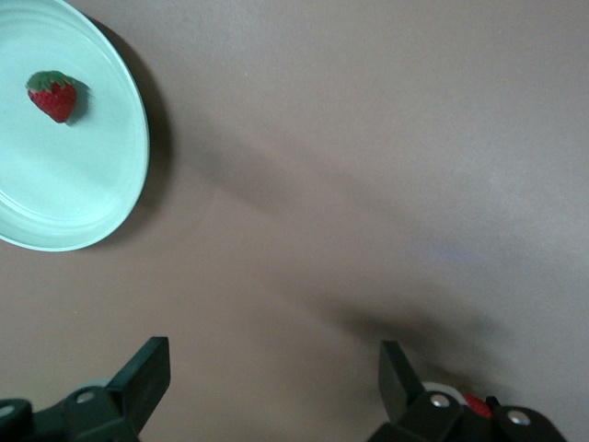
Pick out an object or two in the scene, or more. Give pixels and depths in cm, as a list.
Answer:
- round pale mint-green plate (111, 197): 29.8 cm

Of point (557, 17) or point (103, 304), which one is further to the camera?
point (103, 304)

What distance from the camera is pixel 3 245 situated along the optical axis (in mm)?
334

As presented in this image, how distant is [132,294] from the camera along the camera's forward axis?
337 mm

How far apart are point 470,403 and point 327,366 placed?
133 millimetres

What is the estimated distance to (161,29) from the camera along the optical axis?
0.862 feet

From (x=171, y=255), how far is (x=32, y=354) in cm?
20.5

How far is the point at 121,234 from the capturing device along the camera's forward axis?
0.32 metres

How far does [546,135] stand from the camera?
0.26 metres

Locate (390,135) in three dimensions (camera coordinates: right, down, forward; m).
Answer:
(0.071, -0.068, 0.270)

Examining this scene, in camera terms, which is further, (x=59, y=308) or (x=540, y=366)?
(x=59, y=308)

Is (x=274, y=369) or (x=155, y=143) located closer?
(x=155, y=143)

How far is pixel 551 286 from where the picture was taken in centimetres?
29.5

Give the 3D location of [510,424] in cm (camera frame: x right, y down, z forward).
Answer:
(5.6, 5.3, 9.4)

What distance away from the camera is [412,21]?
0.25 m

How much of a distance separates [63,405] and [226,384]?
28.0 cm

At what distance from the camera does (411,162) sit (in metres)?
0.28

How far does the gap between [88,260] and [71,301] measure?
53mm
